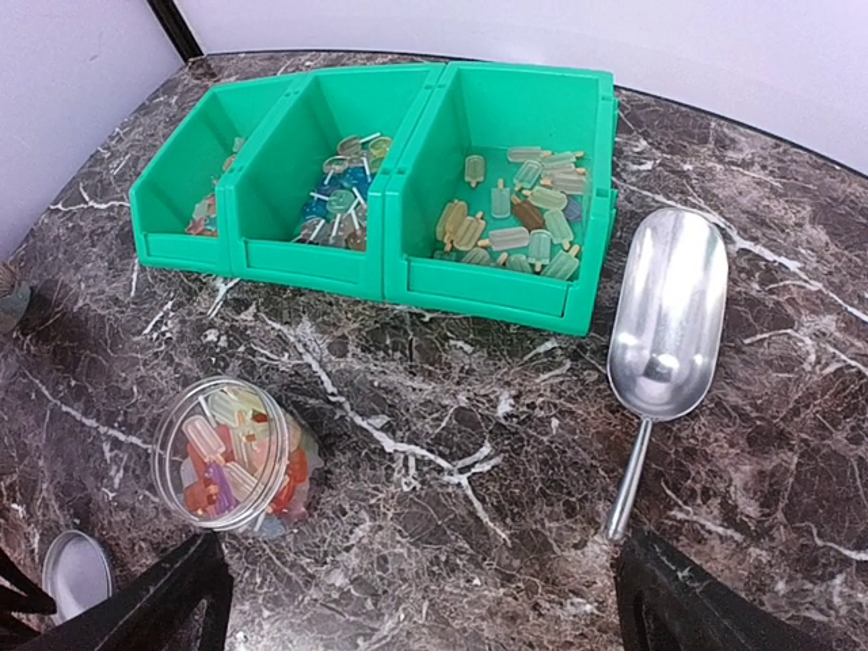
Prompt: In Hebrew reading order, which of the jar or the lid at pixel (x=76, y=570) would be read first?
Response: the jar

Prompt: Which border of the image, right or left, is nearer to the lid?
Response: left

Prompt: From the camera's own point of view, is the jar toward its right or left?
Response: left

